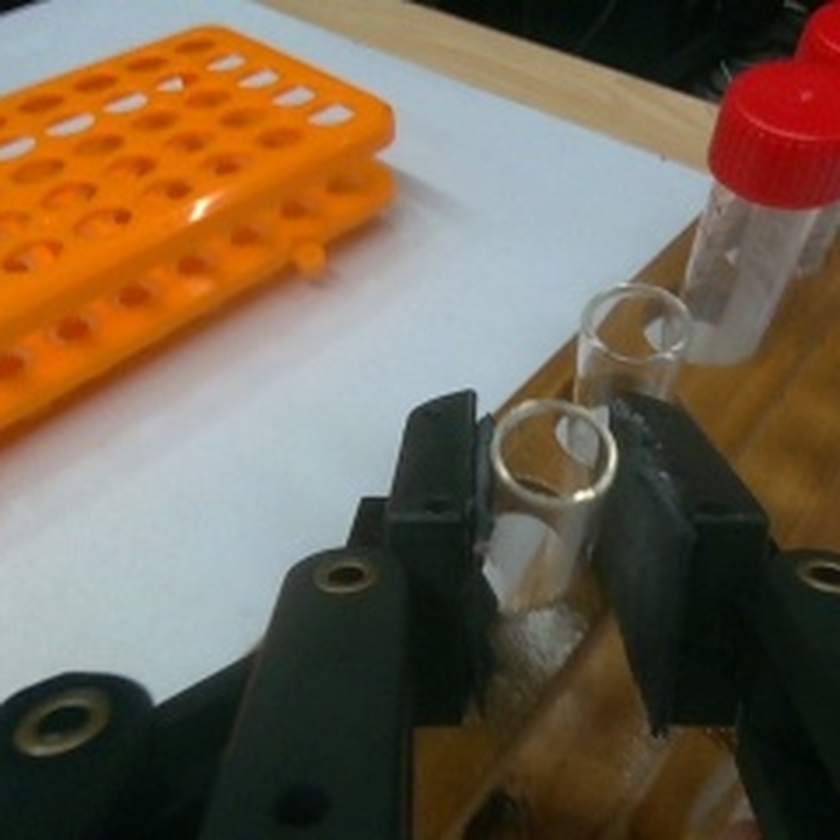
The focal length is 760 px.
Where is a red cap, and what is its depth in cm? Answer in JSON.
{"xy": [799, 113], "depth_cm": 9.9}
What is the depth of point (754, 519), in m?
0.071
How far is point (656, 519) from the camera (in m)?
0.077
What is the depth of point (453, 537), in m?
0.074
